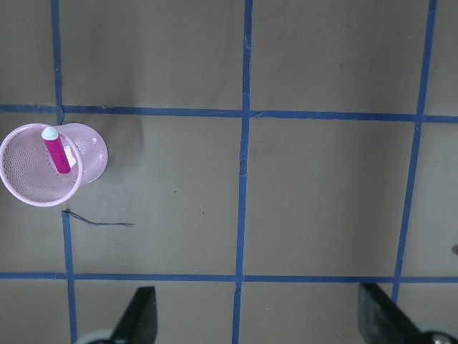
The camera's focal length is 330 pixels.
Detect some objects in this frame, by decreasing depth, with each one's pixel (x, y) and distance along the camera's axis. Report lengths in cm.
pink mesh basket: [28, 170], 39.6 cm
magenta marker: [50, 135], 33.2 cm

